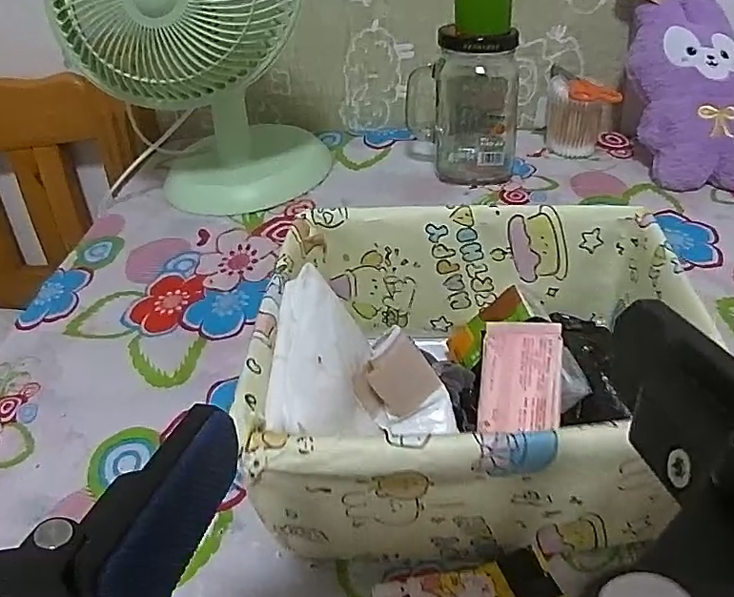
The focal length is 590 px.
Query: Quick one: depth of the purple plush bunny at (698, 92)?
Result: Around 18.3 in.
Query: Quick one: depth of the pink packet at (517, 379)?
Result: Around 10.3 in.
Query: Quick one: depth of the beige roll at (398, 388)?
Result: Around 9.6 in.
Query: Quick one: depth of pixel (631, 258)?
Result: Around 11.7 in.
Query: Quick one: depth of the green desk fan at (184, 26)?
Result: Around 14.8 in.
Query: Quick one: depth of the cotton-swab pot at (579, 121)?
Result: Around 21.1 in.
